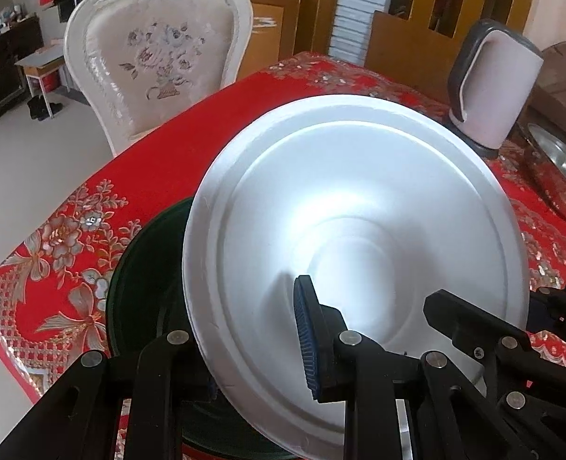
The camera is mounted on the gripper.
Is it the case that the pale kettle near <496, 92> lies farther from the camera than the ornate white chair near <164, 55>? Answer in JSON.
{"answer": false}
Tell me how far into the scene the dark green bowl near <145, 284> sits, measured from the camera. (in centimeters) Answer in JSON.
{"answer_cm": 13.6}
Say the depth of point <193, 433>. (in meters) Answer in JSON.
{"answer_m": 0.097}
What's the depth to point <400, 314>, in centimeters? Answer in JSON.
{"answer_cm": 13.6}
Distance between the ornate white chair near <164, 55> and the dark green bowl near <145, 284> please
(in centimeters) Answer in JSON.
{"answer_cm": 65.0}
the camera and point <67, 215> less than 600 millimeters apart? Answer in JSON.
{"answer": true}
